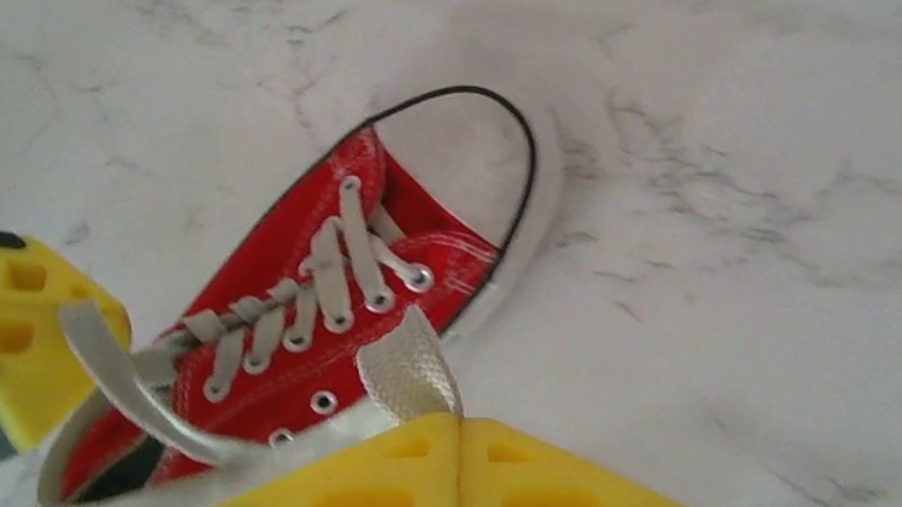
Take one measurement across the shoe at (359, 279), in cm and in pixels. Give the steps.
Actual size ≈ 21.0 cm
Edge pixels: (38, 493), (556, 149)
Size in the image = √((556 − 38)² + (493 − 149)²) = 622 px
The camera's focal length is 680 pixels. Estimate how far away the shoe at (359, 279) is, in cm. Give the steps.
Depth = focal length × actual size ÷ size in the image = 680 × 21.0 ÷ 622 = 23.0 cm
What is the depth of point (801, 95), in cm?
26.7
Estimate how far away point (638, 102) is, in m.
0.278
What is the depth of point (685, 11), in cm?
28.3
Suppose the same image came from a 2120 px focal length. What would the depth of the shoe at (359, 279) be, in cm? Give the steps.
Depth = focal length × actual size ÷ size in the image = 2120 × 21.0 ÷ 622 = 71.6 cm
